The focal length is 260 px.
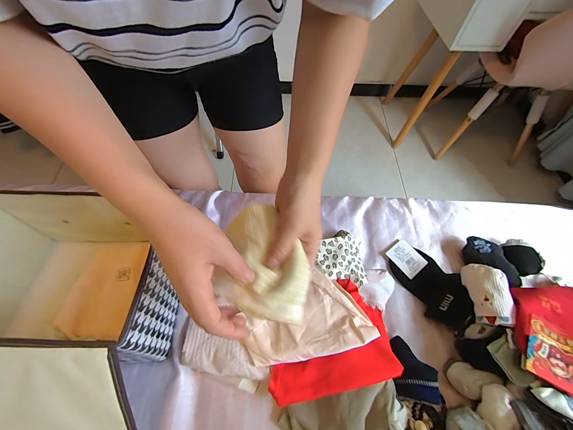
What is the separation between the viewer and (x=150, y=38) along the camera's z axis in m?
0.25

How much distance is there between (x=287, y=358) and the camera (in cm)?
36.7

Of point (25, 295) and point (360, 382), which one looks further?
point (25, 295)

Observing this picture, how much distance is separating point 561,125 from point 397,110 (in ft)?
2.26

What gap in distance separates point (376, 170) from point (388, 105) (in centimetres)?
43.9

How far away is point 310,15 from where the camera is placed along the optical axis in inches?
12.22

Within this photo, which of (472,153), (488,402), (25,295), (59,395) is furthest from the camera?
(472,153)

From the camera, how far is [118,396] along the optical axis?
29.2 cm

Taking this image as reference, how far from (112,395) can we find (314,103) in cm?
39.4

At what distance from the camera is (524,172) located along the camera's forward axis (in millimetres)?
1273

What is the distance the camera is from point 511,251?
0.48 m

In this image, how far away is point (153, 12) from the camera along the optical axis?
0.22m

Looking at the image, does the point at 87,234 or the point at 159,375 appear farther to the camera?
the point at 87,234

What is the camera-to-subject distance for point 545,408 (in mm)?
323

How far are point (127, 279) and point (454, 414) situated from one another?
0.50 metres

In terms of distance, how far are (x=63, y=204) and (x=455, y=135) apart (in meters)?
1.41

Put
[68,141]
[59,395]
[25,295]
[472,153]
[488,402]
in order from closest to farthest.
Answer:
[68,141]
[59,395]
[488,402]
[25,295]
[472,153]

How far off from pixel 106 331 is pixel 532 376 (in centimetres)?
56.2

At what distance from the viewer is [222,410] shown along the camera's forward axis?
1.226 feet

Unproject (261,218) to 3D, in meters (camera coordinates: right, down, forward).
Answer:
(-0.030, 0.004, 0.319)

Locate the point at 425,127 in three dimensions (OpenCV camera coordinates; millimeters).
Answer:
(729, -459, 1386)

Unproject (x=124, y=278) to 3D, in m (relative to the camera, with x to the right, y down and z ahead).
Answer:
(-0.248, 0.097, 0.403)

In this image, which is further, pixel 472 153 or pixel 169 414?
pixel 472 153
